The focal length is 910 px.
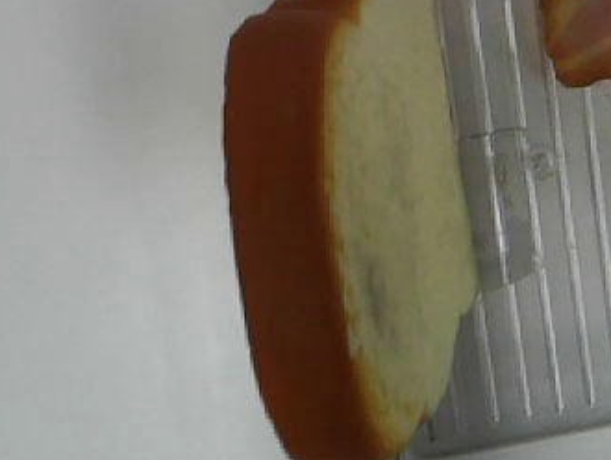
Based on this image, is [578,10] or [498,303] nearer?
[578,10]

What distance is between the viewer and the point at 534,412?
319 millimetres

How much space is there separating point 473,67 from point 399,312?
122mm

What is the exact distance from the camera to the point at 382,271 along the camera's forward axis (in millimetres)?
189

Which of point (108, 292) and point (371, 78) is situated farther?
point (108, 292)

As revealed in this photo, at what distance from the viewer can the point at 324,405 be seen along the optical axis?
0.174 m

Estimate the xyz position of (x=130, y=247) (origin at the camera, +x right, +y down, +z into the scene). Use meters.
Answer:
(-0.056, 0.005, 0.299)

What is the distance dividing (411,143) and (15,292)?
0.488 feet

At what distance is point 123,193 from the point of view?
0.295 meters

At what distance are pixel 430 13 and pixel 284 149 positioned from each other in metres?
0.120

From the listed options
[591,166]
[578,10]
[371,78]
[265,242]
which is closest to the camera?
[265,242]

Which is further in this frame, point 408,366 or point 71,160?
point 71,160

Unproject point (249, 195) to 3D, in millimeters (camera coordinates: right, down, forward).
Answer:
(-10, -6, 165)

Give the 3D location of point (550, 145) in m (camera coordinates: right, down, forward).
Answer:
(0.081, -0.028, 0.298)

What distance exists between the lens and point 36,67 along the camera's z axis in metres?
0.285

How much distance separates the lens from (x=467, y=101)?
0.293 m

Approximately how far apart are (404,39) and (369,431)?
95 millimetres

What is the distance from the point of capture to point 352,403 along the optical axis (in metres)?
0.175

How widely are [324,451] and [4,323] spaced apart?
15.7 centimetres

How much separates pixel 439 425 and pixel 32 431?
5.31 inches

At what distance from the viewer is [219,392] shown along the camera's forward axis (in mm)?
311

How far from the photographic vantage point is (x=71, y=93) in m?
0.287

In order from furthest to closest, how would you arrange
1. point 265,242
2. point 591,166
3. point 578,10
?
point 591,166 → point 578,10 → point 265,242
